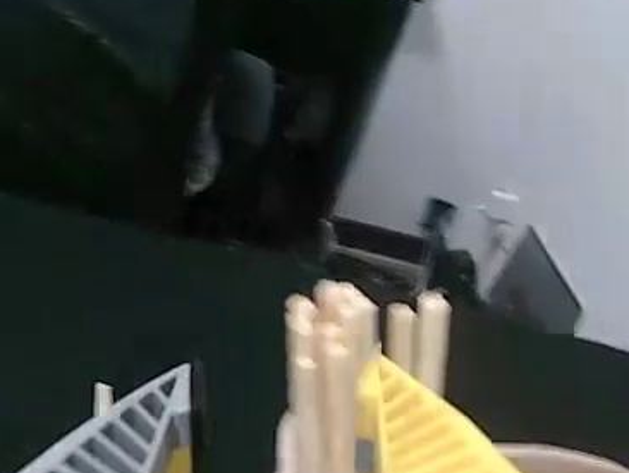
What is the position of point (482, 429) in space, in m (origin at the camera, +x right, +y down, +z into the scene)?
(0.093, 0.107, 0.443)

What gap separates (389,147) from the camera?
1.678 metres

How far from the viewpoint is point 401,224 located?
1.735 metres

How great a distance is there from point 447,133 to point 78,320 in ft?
4.290

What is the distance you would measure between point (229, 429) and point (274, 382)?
0.046 metres

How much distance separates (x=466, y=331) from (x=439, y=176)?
1172mm

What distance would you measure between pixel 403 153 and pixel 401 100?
0.113m

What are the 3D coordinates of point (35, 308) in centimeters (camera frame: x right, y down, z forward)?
(-14.8, 3.8, 40.4)

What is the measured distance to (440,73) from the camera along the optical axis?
1603 mm

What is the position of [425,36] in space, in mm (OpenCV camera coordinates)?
(221, -401, 1599)

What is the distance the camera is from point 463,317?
531 mm

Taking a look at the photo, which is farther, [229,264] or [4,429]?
[229,264]

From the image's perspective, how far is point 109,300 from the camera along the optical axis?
42.8cm

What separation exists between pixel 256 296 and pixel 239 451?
0.404ft

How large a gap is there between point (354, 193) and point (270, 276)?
1248 millimetres

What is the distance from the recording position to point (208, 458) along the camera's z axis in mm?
362

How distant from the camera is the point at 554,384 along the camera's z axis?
0.502 metres

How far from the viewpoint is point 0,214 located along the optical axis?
0.460 m

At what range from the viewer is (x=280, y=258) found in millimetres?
520
